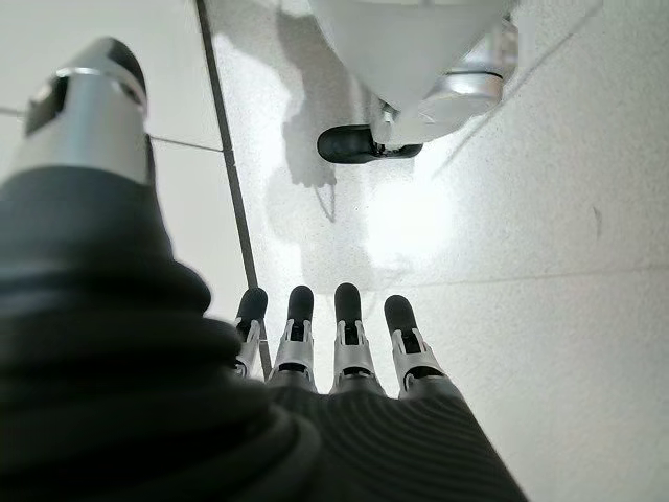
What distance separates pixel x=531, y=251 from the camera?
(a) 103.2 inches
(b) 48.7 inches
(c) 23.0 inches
(c)

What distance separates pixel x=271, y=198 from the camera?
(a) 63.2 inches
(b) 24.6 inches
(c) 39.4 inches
(b)

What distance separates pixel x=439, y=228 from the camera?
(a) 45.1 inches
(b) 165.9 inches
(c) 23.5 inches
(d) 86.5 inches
(c)

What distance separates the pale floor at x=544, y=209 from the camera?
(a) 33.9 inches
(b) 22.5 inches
(b)

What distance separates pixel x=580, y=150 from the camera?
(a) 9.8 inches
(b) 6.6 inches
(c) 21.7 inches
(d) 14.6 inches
(c)

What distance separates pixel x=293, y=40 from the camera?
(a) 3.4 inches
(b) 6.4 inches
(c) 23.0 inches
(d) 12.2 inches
(c)

